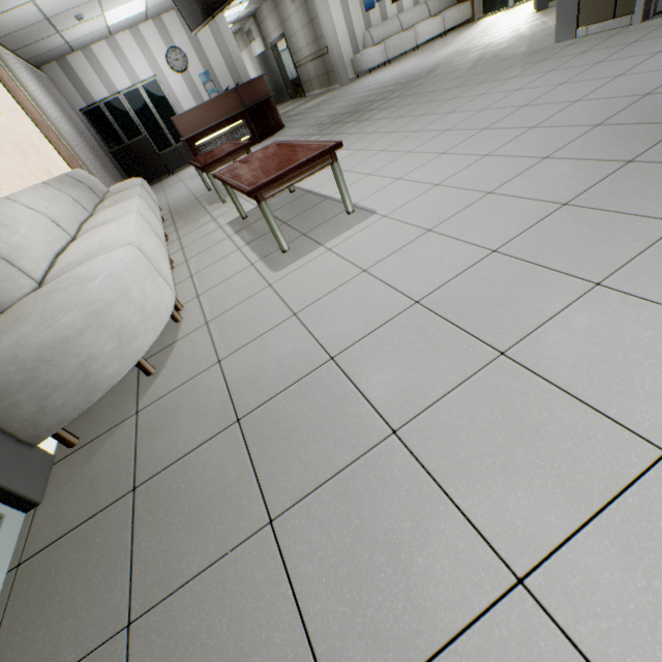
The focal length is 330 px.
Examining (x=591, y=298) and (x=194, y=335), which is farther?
(x=194, y=335)

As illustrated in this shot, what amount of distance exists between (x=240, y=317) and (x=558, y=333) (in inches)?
66.9

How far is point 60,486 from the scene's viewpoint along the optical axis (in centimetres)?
157

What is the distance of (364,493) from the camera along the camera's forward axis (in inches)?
40.8

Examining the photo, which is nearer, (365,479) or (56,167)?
(365,479)

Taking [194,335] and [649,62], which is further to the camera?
[649,62]

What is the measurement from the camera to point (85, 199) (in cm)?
412

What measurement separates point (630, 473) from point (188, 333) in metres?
2.24

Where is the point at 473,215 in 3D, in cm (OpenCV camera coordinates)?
(87, -71, 203)

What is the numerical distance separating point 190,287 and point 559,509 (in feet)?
9.21

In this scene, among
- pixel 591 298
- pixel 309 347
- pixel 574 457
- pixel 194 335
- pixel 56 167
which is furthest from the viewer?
pixel 56 167

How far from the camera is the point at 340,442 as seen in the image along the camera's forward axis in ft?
3.94

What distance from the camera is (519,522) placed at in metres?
0.84

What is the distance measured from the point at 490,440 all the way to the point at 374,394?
1.43 feet

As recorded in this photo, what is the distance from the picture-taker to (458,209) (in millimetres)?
2150

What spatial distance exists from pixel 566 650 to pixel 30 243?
3.23m

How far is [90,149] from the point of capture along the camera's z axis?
7.50 meters

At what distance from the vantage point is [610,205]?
1.63 meters

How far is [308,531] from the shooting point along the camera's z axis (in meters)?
1.01

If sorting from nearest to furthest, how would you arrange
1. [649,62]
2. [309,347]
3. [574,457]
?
[574,457]
[309,347]
[649,62]

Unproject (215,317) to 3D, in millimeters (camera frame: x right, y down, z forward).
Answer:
(-791, -96, 2270)

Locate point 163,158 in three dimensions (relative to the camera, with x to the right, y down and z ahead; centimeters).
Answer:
(-494, -510, 980)

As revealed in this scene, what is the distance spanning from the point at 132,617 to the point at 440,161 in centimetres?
339
